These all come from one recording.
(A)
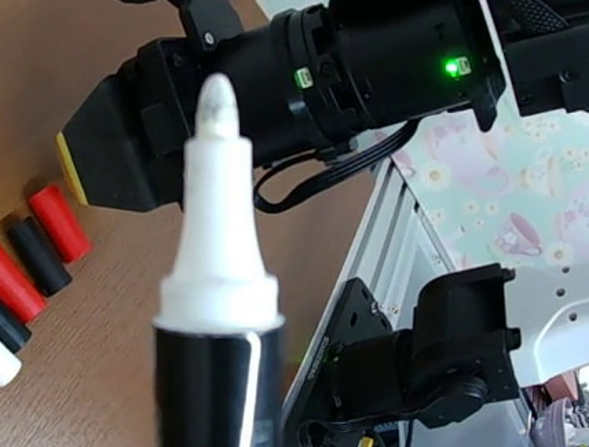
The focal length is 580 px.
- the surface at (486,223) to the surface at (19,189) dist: 55.6 cm
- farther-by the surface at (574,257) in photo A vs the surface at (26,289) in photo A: 42.9 cm
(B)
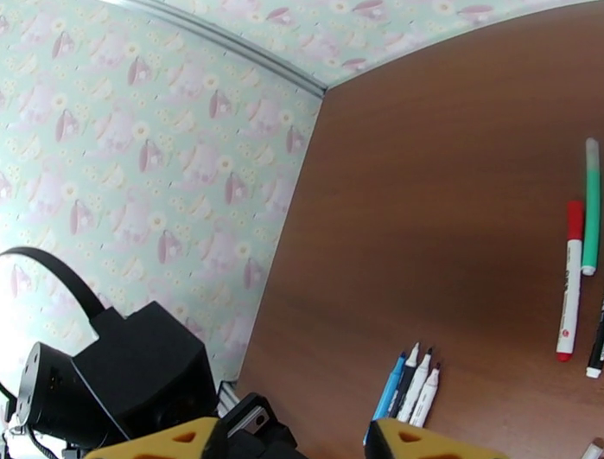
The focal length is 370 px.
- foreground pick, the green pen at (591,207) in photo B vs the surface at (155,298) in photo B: the green pen at (591,207) in photo B
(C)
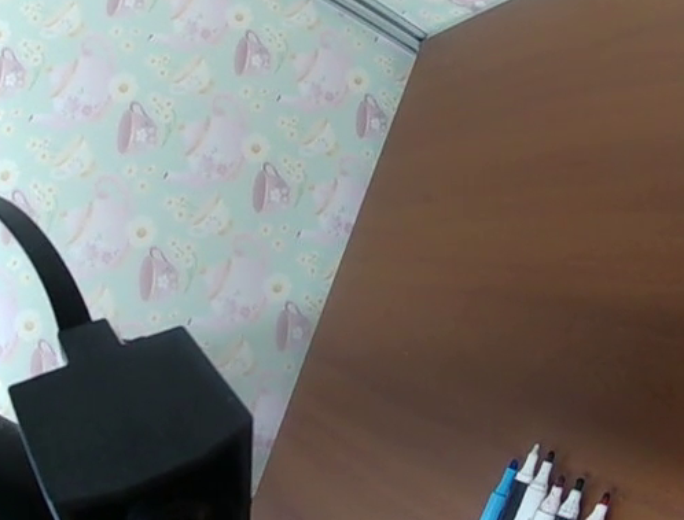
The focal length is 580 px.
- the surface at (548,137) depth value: 47.8 cm
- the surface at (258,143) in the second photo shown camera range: 79.1 cm
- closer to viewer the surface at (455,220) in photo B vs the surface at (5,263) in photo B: the surface at (455,220) in photo B
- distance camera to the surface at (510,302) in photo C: 44.8 cm
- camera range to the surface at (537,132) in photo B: 32.9 cm
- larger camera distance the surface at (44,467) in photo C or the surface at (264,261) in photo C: the surface at (264,261) in photo C
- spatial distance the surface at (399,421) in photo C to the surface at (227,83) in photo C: 48.8 cm
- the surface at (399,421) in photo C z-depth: 51.1 cm
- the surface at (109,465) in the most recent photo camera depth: 9.0 cm
